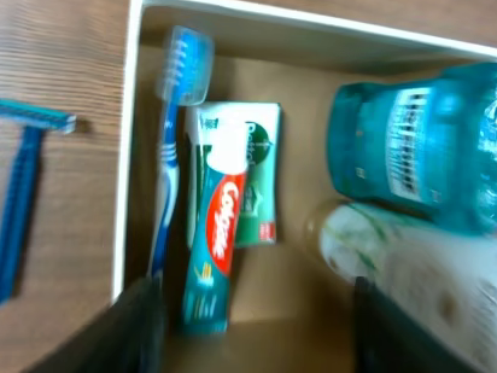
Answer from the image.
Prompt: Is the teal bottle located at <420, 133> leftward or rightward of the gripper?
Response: right

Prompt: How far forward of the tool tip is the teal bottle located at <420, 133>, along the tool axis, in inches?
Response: 4.0

